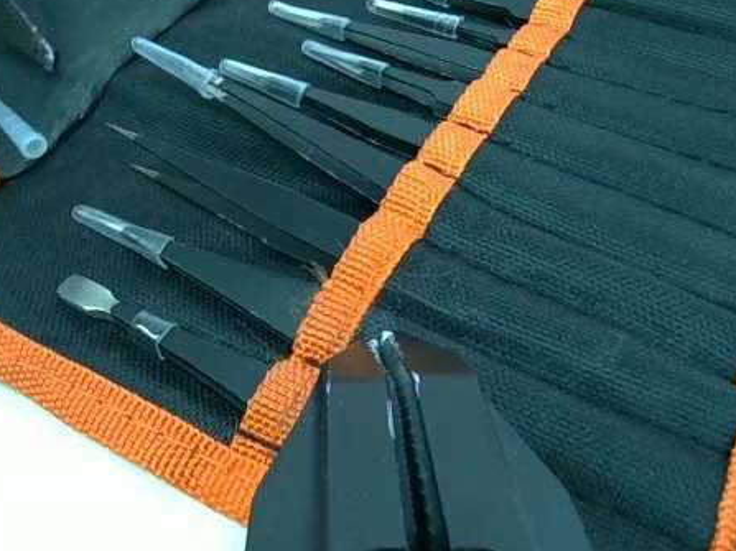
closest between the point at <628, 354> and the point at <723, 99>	the point at <628, 354>
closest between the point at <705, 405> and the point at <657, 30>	the point at <705, 405>
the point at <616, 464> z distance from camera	0.093 meters
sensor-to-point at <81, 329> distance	0.113 meters
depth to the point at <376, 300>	0.112 meters
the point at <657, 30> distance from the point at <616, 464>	0.107 meters
